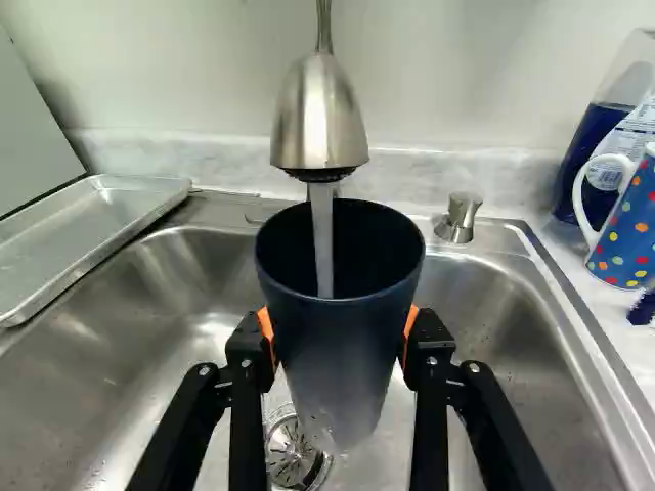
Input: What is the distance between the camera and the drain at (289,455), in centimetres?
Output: 34.4 cm
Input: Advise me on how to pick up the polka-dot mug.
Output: Grasp it by its handle
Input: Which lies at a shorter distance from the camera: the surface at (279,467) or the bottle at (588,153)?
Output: the bottle at (588,153)
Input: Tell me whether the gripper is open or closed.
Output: Partly open, closed around a cup
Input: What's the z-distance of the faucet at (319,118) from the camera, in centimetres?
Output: 11.4 cm
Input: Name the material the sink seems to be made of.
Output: Stainless steel
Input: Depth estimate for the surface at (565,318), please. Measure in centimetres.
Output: 24.6 cm
